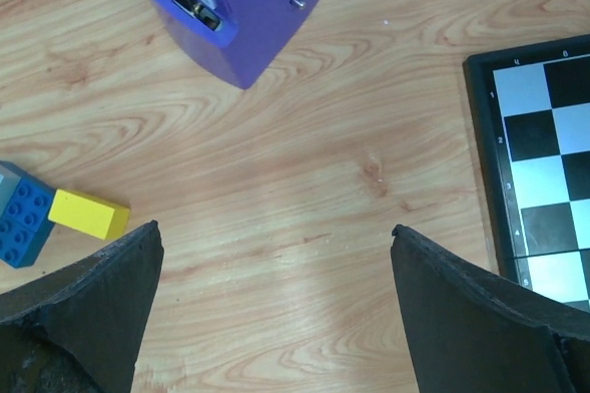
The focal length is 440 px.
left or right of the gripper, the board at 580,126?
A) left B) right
B)
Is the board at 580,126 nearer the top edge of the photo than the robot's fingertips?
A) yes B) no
A)
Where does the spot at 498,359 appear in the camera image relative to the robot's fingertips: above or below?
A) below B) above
A)
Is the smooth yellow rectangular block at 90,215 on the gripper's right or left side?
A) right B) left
B)
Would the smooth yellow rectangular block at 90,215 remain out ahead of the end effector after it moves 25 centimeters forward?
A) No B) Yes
A)
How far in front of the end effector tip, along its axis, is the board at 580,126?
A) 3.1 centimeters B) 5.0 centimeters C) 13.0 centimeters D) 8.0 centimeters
C)
